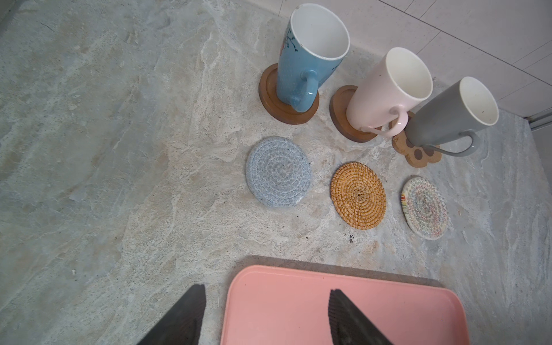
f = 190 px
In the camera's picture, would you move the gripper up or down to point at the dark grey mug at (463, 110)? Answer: up
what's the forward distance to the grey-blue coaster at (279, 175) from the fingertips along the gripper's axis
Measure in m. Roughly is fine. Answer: 0.21
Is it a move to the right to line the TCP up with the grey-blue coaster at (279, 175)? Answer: yes
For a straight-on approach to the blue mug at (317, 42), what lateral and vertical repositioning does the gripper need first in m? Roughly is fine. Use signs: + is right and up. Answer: (0.08, 0.13)
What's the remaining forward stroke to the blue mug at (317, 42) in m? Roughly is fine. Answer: 0.27
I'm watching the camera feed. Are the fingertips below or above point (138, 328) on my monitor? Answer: above
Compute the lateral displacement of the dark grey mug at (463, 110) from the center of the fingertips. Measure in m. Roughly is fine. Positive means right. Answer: 0.30
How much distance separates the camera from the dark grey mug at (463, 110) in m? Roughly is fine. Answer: 0.29
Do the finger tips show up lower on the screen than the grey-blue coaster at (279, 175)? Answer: yes
